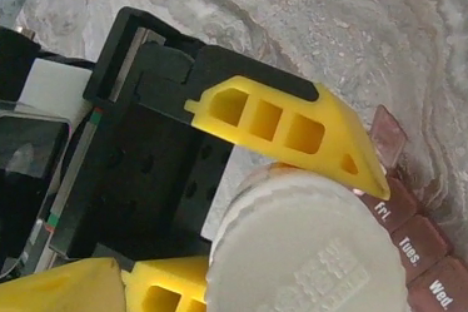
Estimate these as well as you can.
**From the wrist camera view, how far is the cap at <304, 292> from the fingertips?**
Distance is 0.5cm.

